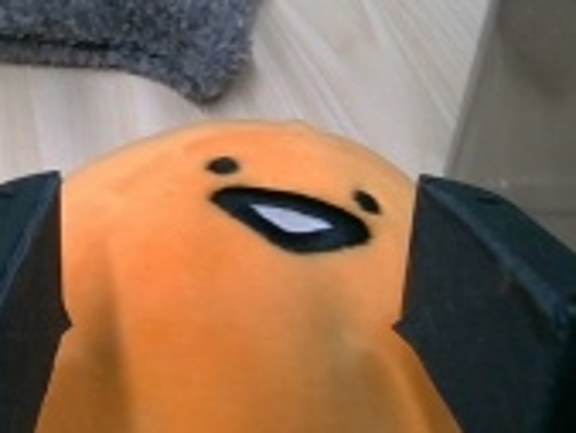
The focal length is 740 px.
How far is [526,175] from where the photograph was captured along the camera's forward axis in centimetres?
19.9

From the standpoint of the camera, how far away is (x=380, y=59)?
0.323 m

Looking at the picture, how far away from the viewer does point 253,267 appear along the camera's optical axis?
13.8 centimetres

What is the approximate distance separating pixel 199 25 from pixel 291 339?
180 millimetres

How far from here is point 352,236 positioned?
6.04 inches

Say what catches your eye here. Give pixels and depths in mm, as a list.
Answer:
- orange plush toy (260, 329): 126 mm

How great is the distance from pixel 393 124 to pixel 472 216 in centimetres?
20.8

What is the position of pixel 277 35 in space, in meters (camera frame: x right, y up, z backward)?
(-0.005, 0.079, -0.325)

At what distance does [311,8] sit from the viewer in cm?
34.0

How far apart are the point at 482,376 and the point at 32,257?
0.053 metres

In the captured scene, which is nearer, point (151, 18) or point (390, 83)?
point (151, 18)

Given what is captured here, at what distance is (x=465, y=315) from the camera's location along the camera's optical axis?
3.67 inches

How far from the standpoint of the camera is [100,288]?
133 millimetres

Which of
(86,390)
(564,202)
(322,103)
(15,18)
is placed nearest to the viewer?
(86,390)

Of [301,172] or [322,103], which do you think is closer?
[301,172]

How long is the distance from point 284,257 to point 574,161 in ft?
0.245

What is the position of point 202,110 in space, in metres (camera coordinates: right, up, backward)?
(-0.034, 0.041, -0.287)

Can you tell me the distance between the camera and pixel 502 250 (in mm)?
86
